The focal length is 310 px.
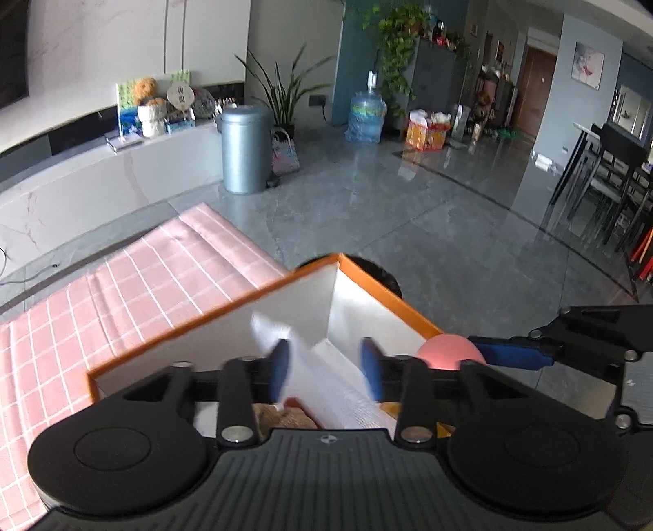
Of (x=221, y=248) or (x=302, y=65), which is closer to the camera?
(x=221, y=248)

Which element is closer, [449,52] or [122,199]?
[122,199]

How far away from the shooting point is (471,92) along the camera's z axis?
332.2cm

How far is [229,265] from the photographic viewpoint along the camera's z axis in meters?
0.375

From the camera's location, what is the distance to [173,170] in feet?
4.003

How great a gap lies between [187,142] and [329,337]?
129.0 cm

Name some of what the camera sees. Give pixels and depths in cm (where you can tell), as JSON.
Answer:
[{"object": "orange-rimmed box", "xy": [384, 292]}, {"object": "pink checked cloth", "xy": [135, 278], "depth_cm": 33.6}, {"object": "grey bin", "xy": [245, 149], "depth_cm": 124.3}]

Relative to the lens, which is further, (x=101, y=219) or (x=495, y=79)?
(x=495, y=79)

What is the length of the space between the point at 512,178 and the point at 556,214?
57.3cm

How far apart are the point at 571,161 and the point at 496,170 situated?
72.1 centimetres

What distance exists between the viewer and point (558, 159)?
294.5 cm

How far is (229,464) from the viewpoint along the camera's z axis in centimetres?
5.2

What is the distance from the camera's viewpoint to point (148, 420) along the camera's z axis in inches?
2.26

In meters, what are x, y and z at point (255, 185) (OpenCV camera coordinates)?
(-0.348, -0.417, 1.383)

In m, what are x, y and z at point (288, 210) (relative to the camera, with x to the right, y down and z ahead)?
(-0.173, -0.267, 1.293)

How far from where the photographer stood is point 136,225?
1.119 m

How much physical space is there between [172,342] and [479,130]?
3946 millimetres

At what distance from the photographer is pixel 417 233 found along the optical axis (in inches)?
50.23
